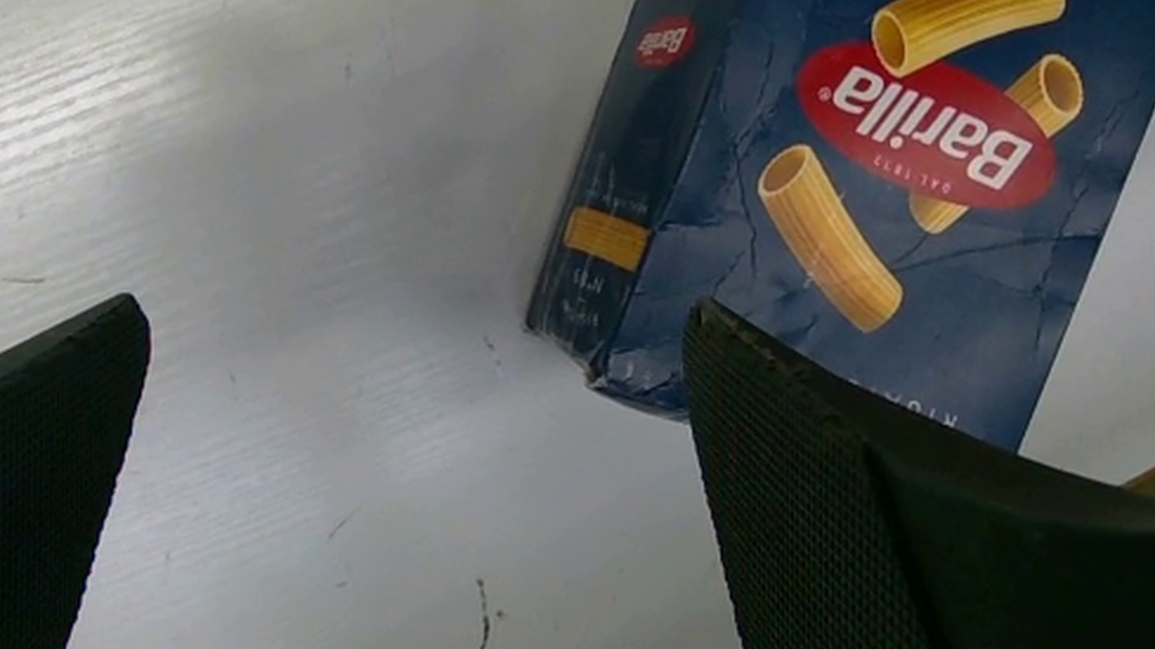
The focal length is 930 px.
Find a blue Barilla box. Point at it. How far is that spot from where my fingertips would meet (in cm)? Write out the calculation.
Where the fingertips would meet: at (408, 310), depth ~ 14.9 cm
Blue Barilla box: at (915, 3), depth ~ 25.0 cm
Forward = object depth - fingertip depth = 25.0 - 14.9 = 10.1 cm
Right of the fingertips ~ 13.3 cm
Down from the fingertips ~ -7.2 cm
Distance = sqrt(forward**2 + right**2 + down**2) = sqrt(10.1**2 + 13.3**2 + (-7.2)**2) = 18.2 cm
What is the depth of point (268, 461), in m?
0.299
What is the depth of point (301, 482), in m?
0.303
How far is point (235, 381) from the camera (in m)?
0.293
